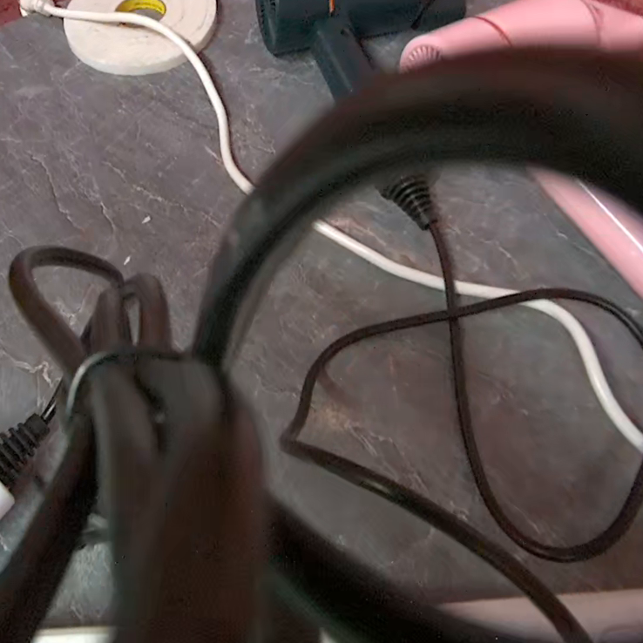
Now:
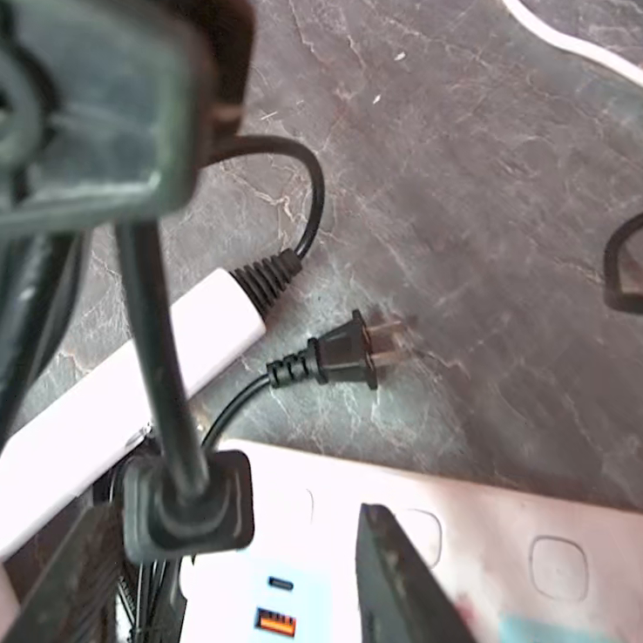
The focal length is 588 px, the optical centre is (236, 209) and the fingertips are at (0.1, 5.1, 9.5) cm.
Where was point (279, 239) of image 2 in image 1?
[38, 405]
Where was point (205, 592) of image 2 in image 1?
out of view
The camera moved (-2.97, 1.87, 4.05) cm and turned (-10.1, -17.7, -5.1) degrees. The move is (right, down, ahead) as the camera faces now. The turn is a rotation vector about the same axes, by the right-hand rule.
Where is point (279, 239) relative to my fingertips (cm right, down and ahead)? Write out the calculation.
Match in image 1: (38, 405)
Lens distortion: small
With the camera's turn undone = (38, 405) rotated by (10.1, 17.7, 5.1) degrees = (220, 278)
Disparity in x = 220 - 279 = -59 px
Pixels from centre = 220 - 236 = -16 px
Depth = (focal length * move right - pixels from centre * move ahead) / disparity = (588 * (-2.97) - (-16) * 4.05) / (-59) = (-1746.36 - (-64.8)) / (-59) = -1681.56 / (-59) = 28.5 cm
Right of the camera: about 2.1 cm
Down from the camera: about 1.3 cm
From the fingertips = (right, down, depth) - fingertips = (2.1, 1.3, 28.5) - (0.1, 5.1, 9.5) = (2.0, -3.8, 19.0) cm
Would closing now pinch that exact spot? no
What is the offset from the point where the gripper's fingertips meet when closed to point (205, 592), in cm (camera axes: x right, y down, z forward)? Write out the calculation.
Match in image 1: out of view, so can't triangulate
Depth by eye: about 19.7 cm
Right of the camera: about -1.1 cm
Down from the camera: about 12.0 cm
From the fingertips = (right, down, depth) - fingertips = (-1.1, 12.0, 19.7) - (0.1, 5.1, 9.5) = (-1.2, 6.9, 10.2) cm
Would closing now pinch that exact spot? no
